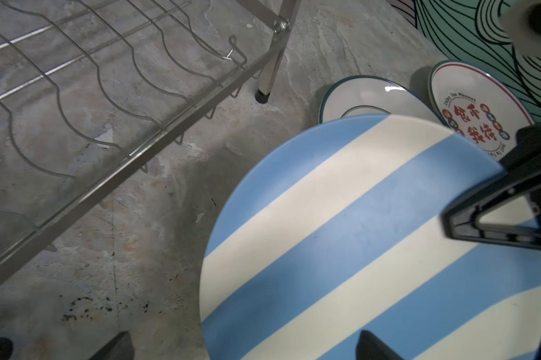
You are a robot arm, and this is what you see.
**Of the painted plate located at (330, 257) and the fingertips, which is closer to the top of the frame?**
the painted plate located at (330, 257)

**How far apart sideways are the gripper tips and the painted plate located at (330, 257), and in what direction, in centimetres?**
5.5 cm to the right

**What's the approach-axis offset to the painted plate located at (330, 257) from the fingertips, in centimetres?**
5.4 cm

